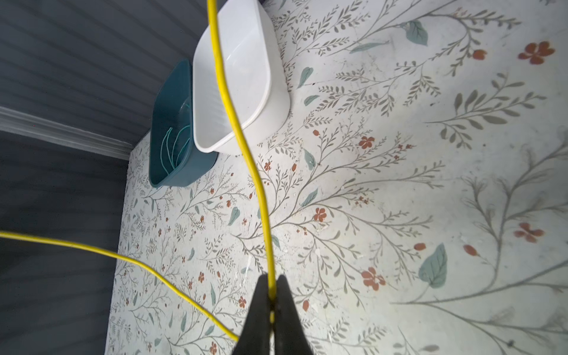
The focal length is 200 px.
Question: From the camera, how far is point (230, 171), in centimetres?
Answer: Estimated at 35.2 centimetres.

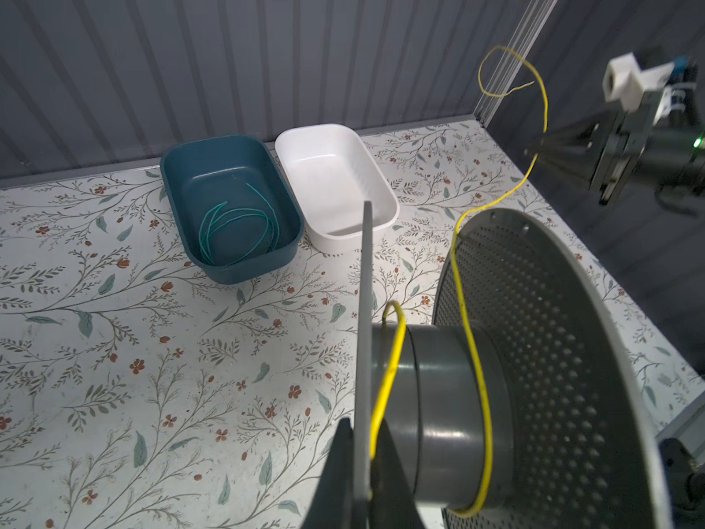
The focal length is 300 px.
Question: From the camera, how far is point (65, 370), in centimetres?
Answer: Estimated at 36.7 centimetres.

